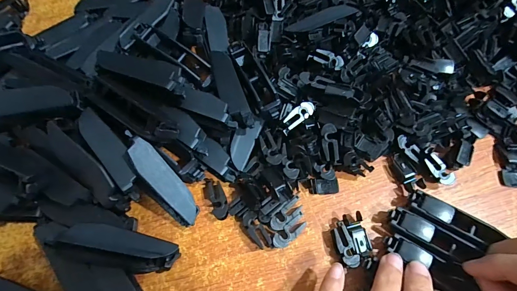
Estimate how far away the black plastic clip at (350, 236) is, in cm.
19.8
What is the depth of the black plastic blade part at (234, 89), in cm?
21.9
